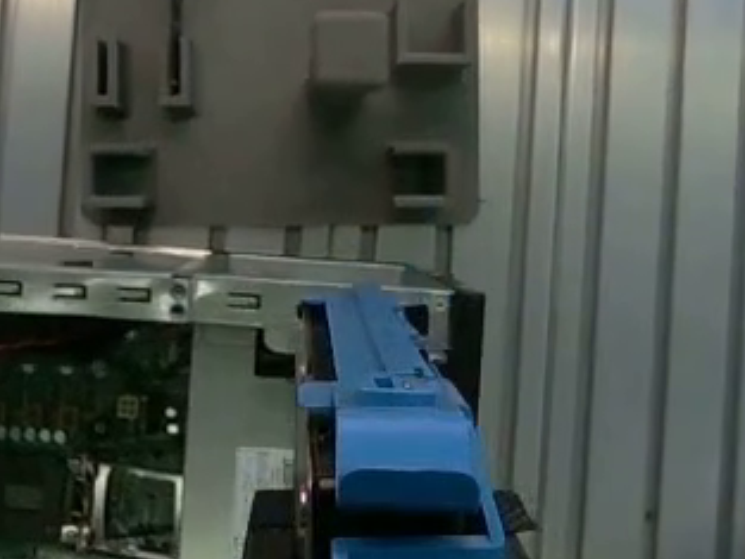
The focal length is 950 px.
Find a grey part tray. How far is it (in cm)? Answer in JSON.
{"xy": [289, 93], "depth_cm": 49.2}
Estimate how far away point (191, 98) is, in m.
0.48
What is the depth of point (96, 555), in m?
0.47
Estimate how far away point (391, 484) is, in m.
0.12
